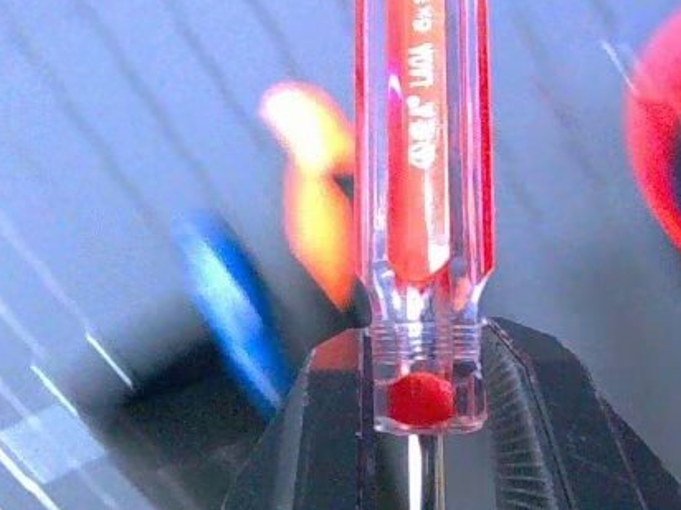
Question: Which has the lower depth value, point 518,132 or point 448,286?
Answer: point 448,286

Question: At what distance from the camera does the red-handled screwdriver at pixel 425,154 appear?
Answer: approx. 101 mm

Question: Using depth, how far is the red-handled screwdriver at pixel 425,154 from point 17,314?
Answer: approx. 209 mm

Question: What depth does the camera see point 17,314 at?
Answer: approx. 254 mm

